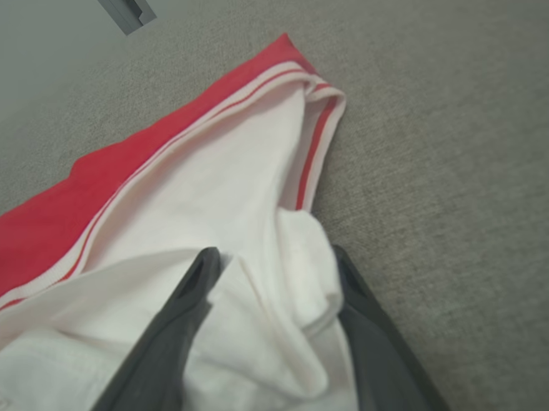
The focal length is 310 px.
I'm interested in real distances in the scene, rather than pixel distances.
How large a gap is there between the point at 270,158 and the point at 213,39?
4.95 inches

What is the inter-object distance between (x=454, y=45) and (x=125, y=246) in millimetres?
139

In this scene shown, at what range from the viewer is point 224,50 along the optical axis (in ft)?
0.556

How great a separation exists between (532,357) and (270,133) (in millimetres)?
87

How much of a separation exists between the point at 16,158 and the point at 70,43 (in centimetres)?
49.4

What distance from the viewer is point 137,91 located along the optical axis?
186 mm

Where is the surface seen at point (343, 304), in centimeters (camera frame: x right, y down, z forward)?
(1.6, 2.3, 7.3)

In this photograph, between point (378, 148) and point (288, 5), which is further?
point (288, 5)

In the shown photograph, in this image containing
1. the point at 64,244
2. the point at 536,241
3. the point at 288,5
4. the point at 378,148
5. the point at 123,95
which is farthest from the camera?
the point at 123,95

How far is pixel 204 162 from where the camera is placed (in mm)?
112

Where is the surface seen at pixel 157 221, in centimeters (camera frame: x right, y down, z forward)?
(-4.3, 0.6, 11.0)

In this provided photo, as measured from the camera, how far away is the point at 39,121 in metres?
0.249

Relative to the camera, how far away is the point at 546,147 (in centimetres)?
7.9

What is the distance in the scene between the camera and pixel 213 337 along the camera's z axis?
7.2 cm

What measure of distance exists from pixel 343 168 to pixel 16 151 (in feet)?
0.860

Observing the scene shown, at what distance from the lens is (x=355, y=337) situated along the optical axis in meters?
0.069

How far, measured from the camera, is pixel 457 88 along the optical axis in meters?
0.099

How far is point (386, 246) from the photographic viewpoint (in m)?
0.082

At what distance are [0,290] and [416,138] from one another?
0.177m

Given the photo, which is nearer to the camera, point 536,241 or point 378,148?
point 536,241

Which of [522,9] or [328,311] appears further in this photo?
[522,9]

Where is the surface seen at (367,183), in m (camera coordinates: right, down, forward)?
(0.028, -0.007, 0.094)

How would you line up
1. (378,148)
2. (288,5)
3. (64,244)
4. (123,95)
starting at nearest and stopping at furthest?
(378,148) < (64,244) < (288,5) < (123,95)
